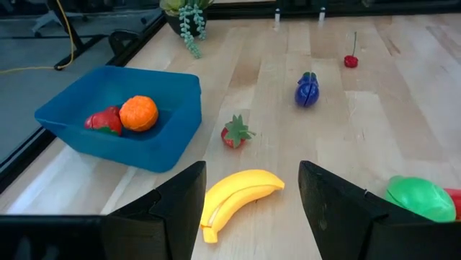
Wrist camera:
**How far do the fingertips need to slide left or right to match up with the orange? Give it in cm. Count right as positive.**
-13.9

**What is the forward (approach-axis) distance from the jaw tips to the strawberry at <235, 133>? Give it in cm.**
17.3

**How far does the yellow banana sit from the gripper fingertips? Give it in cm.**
12.1

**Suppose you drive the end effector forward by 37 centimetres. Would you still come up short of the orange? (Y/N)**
N

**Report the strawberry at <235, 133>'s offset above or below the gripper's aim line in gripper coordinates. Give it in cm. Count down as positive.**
4.5

